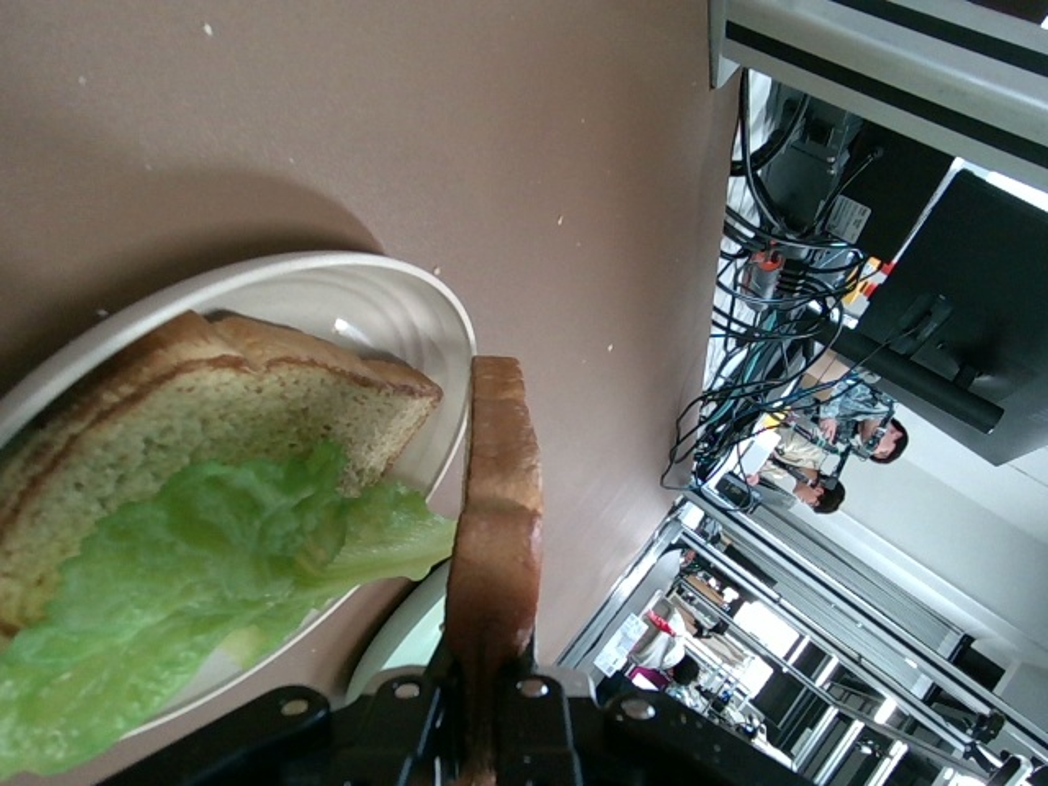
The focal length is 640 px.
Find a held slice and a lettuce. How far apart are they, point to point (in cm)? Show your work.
Held slice: at (500, 526), depth: about 12.3 cm
Lettuce: at (197, 573), depth: about 18.3 cm
Gap across the image: about 9.5 cm
Depth gap = 18.3 - 12.3 = 6.0 cm
Straight-line distance = sqrt(gap across the image^2 + depth gap^2) = sqrt(9.5^2 + 6.0^2) = 11.2 cm
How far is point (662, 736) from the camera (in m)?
0.102
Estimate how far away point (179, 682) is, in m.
0.199
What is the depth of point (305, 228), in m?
0.195
